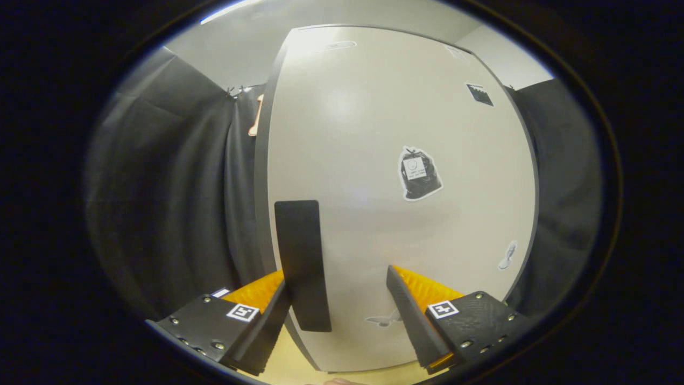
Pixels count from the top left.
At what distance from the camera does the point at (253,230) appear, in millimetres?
628 millimetres
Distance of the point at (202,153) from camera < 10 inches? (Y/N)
N
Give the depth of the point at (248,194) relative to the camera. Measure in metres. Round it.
0.66 metres
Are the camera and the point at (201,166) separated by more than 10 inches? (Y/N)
Y
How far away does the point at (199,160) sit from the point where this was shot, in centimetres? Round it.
54 centimetres
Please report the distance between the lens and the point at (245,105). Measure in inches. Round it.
29 inches
